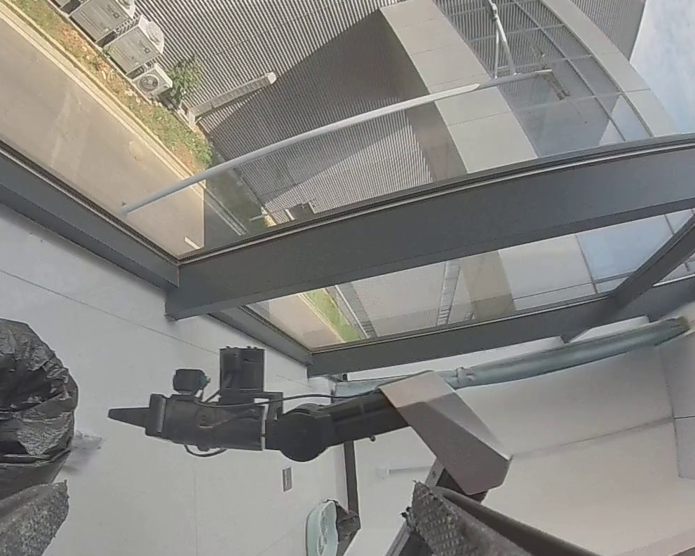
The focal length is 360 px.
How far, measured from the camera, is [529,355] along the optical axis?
2919mm

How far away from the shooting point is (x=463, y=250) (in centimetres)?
90.3

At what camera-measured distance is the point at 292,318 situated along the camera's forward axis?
1.747m

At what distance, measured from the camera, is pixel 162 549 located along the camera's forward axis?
27.52 inches

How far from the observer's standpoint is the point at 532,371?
2.874 meters

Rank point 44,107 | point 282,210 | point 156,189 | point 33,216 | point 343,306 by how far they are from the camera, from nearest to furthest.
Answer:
point 44,107
point 33,216
point 156,189
point 282,210
point 343,306

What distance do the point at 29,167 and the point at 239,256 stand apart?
58.2 cm

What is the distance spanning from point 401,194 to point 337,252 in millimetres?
220

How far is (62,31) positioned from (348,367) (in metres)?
2.232

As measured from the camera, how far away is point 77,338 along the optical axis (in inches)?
24.41

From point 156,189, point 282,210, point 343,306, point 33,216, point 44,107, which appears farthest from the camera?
point 343,306

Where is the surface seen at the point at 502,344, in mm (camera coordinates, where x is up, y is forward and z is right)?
(-388, 2274, 972)

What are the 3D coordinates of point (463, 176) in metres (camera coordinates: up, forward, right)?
(0.254, 0.942, 0.300)

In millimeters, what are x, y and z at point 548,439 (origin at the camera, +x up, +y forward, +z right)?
(-1293, 2915, 1782)

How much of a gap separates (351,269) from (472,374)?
2.345 m

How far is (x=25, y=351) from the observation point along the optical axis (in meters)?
0.301

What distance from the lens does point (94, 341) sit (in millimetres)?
667

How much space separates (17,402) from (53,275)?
0.398m

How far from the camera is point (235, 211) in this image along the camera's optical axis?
0.875 meters

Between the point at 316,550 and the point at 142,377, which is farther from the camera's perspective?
the point at 316,550

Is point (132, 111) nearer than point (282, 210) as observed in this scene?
Yes

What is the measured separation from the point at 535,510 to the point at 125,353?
11.049ft

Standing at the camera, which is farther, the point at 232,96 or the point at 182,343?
the point at 182,343
